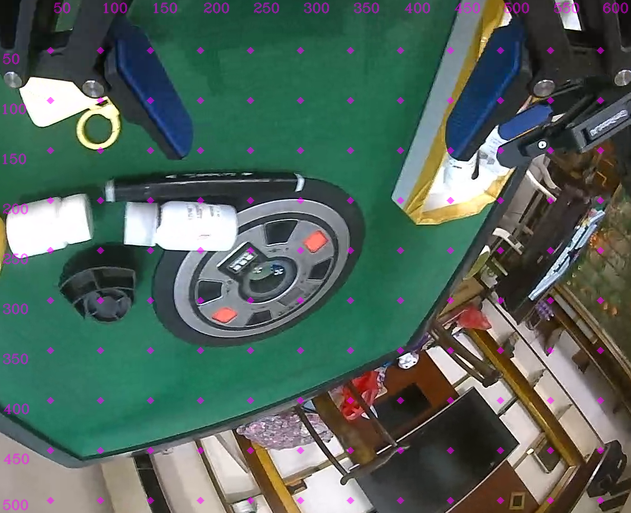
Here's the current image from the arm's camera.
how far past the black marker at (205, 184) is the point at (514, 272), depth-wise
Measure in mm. 1469 mm
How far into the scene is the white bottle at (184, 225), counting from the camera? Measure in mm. 207 mm
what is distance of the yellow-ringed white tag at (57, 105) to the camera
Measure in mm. 126 mm
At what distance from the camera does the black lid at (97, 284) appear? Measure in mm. 199 mm
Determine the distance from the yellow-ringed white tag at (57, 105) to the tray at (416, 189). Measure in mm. 302 mm
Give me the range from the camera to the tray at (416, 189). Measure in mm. 302 mm
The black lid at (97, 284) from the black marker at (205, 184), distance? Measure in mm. 110 mm
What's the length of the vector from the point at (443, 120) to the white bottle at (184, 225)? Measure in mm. 226 mm
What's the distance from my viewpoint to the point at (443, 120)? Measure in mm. 249 mm
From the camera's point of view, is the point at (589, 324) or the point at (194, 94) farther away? The point at (589, 324)
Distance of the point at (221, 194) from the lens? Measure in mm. 225 mm
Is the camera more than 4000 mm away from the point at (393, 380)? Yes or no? No
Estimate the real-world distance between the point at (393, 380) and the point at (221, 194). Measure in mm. 2512 mm
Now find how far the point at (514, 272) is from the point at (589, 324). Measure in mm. 1904 mm
